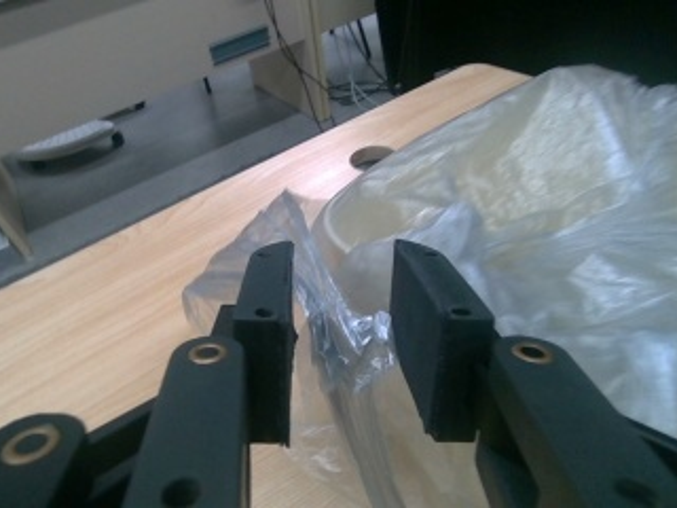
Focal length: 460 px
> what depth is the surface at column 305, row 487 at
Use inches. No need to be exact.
10 in
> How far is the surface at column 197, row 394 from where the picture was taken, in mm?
58 mm
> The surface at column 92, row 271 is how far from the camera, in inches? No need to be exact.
16 in
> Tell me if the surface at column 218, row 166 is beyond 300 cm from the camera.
no
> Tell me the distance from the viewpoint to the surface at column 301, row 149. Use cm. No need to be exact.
51 cm
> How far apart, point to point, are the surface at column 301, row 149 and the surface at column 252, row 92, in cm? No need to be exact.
170 cm
